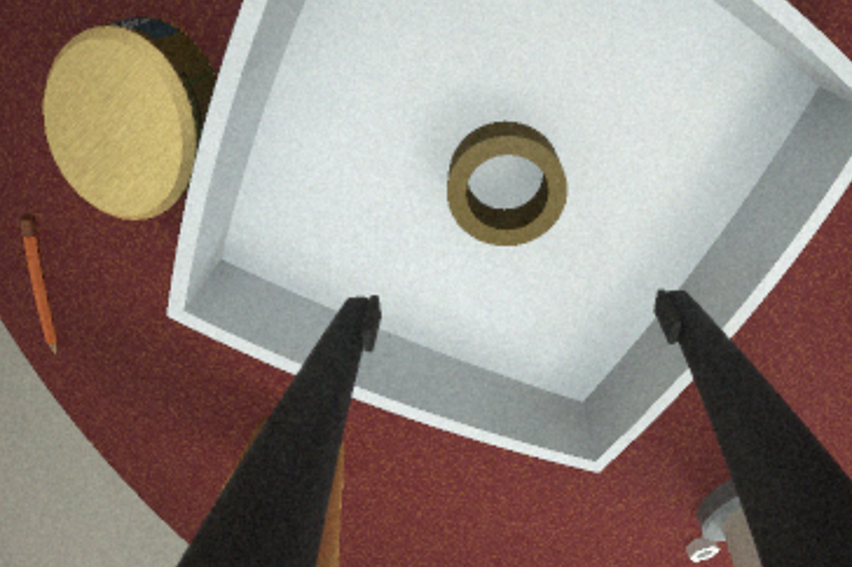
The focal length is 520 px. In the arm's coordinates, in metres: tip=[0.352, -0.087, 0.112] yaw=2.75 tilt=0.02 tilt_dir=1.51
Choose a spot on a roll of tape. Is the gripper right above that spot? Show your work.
Roll of tape: pixel (518, 216)
Spot straight below the gripper: (503, 175)
Offset right in the picture ≈ 0.006 m
Offset up in the picture ≈ -0.015 m
Picture right, in the arm's axes = (cos(yaw), sin(yaw)) = (cos(2.75), sin(2.75)) = (-0.924, 0.382)
Picture up, in the arm's axes = (-sin(yaw), cos(yaw)) = (-0.382, -0.924)
Move = offset right × picture right + offset up × picture up = 0.006 × (-0.924, 0.382) + (-0.015) × (-0.382, -0.924) = (0.000, 0.016) m
New position = tip + move = (0.352, -0.087) + (0.000, 0.016) = (0.352, -0.071) m
Length of the move = √(0.000² + 0.016²) = 0.016 m
Lined up (within 0.02 m)? 0.016 < 0.02, so yes
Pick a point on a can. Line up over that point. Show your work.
Can: pixel (129, 113)
Spot straight below the gripper: (503, 175)
Offset right in the picture ≈ -0.146 m
Offset up in the picture ≈ 0.045 m
Picture right, in the arm's axes = (cos(yaw), sin(yaw)) = (cos(2.75), sin(2.75)) = (-0.924, 0.382)
Picture up, in the arm's axes = (-sin(yaw), cos(yaw)) = (-0.382, -0.924)
Move = offset right × picture right + offset up × picture up = -0.146 × (-0.924, 0.382) + 0.045 × (-0.382, -0.924) = (0.118, -0.097) m
New position = tip + move = (0.352, -0.087) + (0.118, -0.097) = (0.470, -0.184) m
Length of the move = √(0.118² + (-0.097)²) = 0.153 m
Lined up before the move (within 0.02 m)? 0.153 ≥ 0.02, so no
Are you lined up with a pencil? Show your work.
Pencil: pixel (38, 279)
Spot straight below the gripper: (503, 175)
Offset right in the picture ≈ -0.283 m
Offset up in the picture ≈ -0.056 m
Picture right, in the arm's axes = (cos(yaw), sin(yaw)) = (cos(2.75), sin(2.75)) = (-0.924, 0.382)
Picture up, in the arm's axes = (-sin(yaw), cos(yaw)) = (-0.382, -0.924)
Move = offset right × picture right + offset up × picture up = -0.283 × (-0.924, 0.382) + (-0.056) × (-0.382, -0.924) = (0.283, -0.056) m
New position = tip + move = (0.352, -0.087) + (0.283, -0.056) = (0.635, -0.143) m
Length of the move = √(0.283² + (-0.056)²) = 0.288 m
Lined up (within 0.02 m)? 0.288 ≥ 0.02, so no
